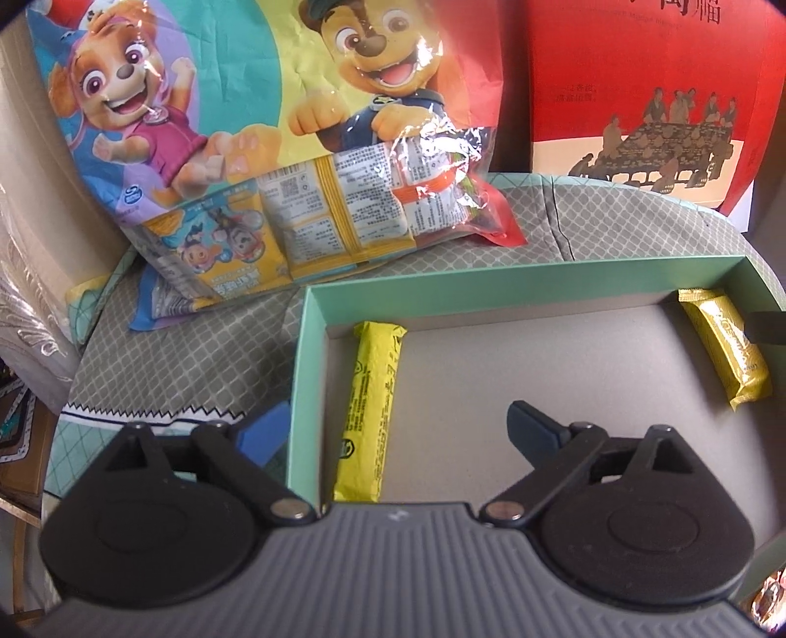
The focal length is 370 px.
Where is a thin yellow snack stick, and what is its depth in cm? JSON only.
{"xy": [364, 444], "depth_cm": 19.6}
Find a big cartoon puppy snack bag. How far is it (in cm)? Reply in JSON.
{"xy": [203, 118], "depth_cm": 20.5}
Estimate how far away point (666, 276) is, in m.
0.23
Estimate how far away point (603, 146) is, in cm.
31.6
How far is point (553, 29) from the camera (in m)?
0.22
